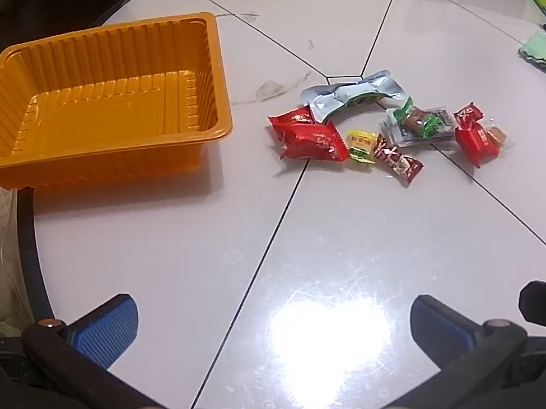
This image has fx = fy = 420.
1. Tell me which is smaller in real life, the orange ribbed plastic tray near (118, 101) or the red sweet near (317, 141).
The red sweet
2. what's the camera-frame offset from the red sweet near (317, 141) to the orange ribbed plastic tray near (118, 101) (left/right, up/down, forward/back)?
Left by 221 millimeters, up by 60 millimeters, forward by 70 millimeters
